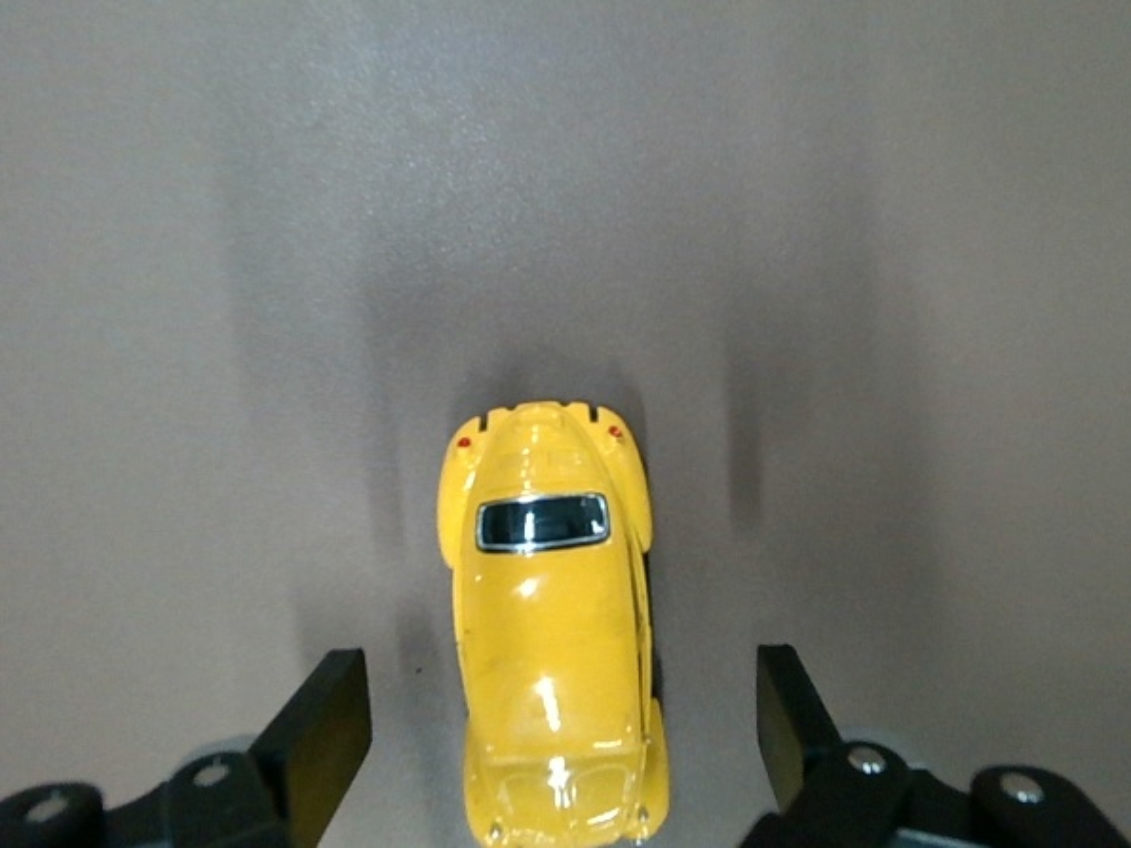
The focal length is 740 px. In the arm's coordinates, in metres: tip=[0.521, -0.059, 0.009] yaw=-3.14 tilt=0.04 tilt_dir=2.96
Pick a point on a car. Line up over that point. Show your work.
Car: at (552, 639)
Where the gripper would land: (564, 662)
Error right in the picture ≈ -0.002 m
Error up in the picture ≈ 0.013 m
Picture right, in the arm's axes = (cos(yaw), sin(yaw)) = (cos(-3.14), sin(-3.14)) = (-1.000, -0.002)
Picture up, in the arm's axes = (-sin(yaw), cos(yaw)) = (0.002, -1.000)
Move = error right × picture right + error up × picture up = -0.002 × (-1.000, -0.002) + 0.013 × (0.002, -1.000) = (0.002, -0.013) m
Goal = tip + move = (0.521, -0.059) + (0.002, -0.013) = (0.523, -0.072) m
Length of the move = √(0.002² + (-0.013)²) = 0.013 m
Lined up before the move (within 0.02 m)? 0.013 < 0.02, so yes
